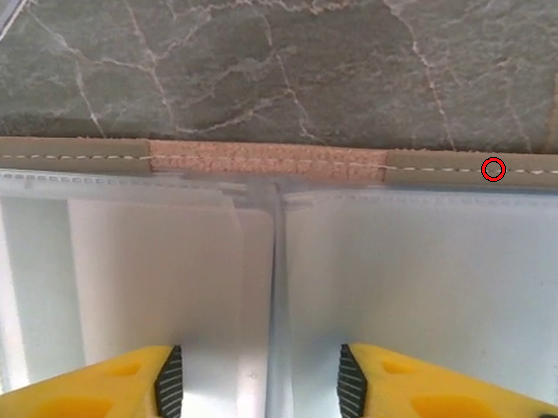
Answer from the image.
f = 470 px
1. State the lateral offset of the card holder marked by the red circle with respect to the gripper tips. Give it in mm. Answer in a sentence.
Relative to the jaws, the side-to-side position of the card holder marked by the red circle is 41 millimeters right.
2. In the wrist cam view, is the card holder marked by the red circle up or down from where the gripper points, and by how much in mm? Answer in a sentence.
In the tool frame, the card holder marked by the red circle's up/down displacement from the approach line is 40 millimeters up.
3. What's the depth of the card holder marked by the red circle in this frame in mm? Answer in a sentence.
The depth of the card holder marked by the red circle is 82 millimeters.
